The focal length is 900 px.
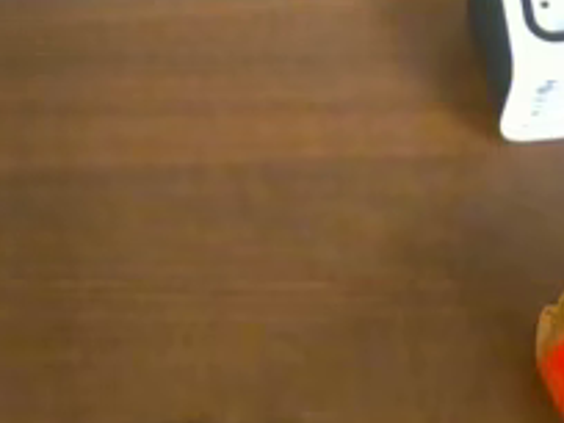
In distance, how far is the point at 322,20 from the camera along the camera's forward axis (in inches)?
24.25

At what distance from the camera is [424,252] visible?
53.0cm

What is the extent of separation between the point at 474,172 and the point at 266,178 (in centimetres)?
12.3

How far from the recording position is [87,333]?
1.590 feet

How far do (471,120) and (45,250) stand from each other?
0.897ft

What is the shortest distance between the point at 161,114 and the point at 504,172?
21.0cm

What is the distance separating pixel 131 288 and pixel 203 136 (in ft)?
0.369

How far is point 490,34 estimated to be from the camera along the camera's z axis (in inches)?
22.53

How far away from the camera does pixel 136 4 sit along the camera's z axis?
61.2cm

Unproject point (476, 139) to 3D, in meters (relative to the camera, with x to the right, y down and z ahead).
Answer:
(0.115, -0.043, 0.575)

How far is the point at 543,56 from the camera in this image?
1.737 feet

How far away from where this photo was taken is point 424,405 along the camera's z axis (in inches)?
19.03

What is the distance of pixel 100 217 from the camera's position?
1.717 ft

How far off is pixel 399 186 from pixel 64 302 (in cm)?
20.9

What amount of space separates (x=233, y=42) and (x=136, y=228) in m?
0.153

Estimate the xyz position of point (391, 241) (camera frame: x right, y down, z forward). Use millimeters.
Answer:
(60, 18, 533)

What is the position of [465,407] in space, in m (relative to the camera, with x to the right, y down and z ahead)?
(0.093, 0.103, 0.485)

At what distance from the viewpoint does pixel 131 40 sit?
1.954 ft
